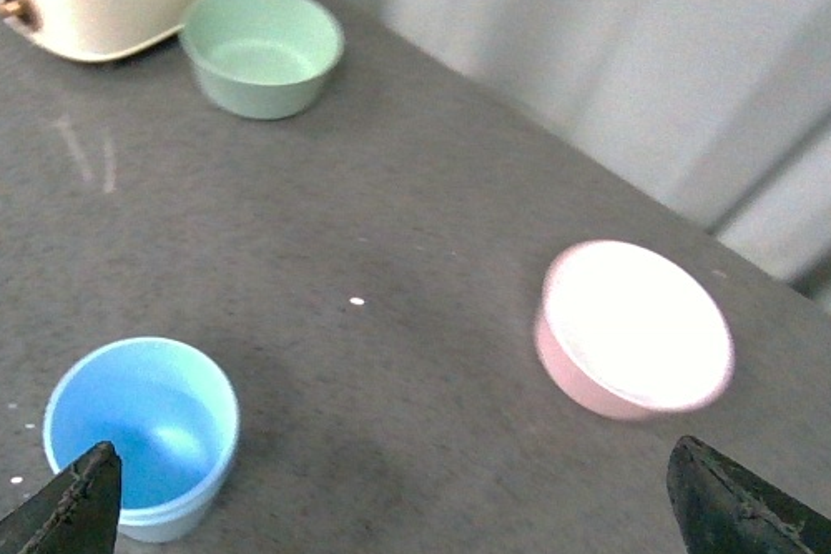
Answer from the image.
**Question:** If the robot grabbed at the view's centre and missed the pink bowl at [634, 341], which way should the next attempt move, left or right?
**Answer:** Right

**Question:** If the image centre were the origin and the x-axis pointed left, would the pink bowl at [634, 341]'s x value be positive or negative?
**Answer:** Negative

